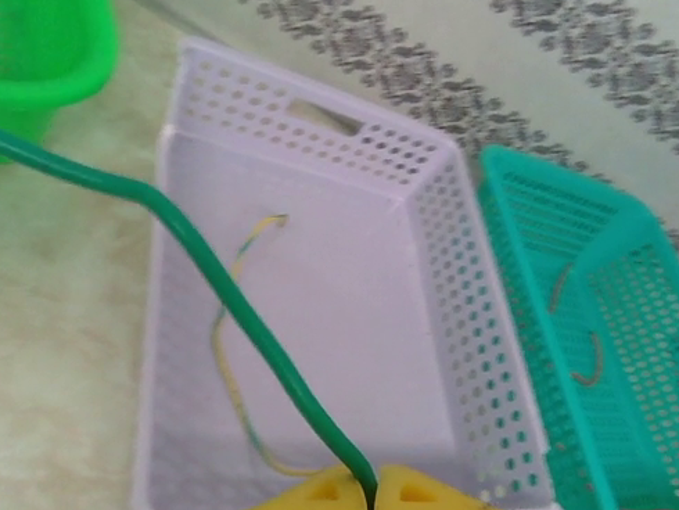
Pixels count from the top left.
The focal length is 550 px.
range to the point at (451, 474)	393 millimeters
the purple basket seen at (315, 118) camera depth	472 millimeters
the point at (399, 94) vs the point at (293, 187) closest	the point at (293, 187)
